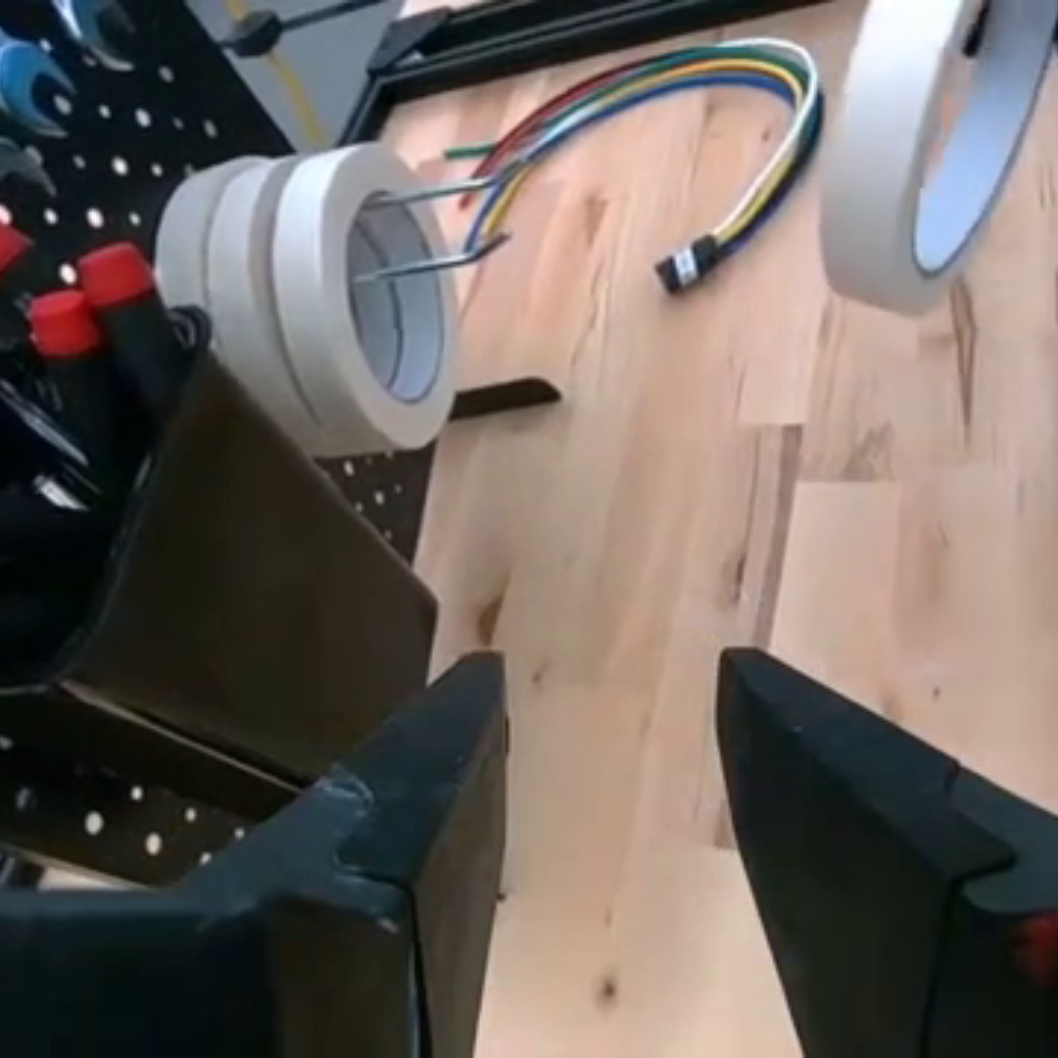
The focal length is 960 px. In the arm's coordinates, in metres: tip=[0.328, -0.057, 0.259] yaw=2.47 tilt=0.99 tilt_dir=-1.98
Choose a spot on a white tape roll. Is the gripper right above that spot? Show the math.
White tape roll: pixel (903, 233)
Going straight down, the gripper lands at: (861, 1016)
Offset right in the image ≈ 0.054 m
Offset up in the image ≈ 0.128 m
Image right, in the arm's axes = (cos(yaw), sin(yaw)) = (cos(2.47), sin(2.47)) = (-0.783, 0.622)
Image up, in the arm's axes = (-sin(yaw), cos(yaw)) = (-0.622, -0.783)
Move = offset right × image right + offset up × image up = 0.054 × (-0.783, 0.622) + 0.128 × (-0.622, -0.783) = (-0.122, -0.067) m
Goal = tip + move = (0.328, -0.057) + (-0.122, -0.067) = (0.206, -0.124) m
Length of the move = √((-0.122)² + (-0.067)²) = 0.139 m
Lined up (within 0.02 m)? 0.139 ≥ 0.02, so no
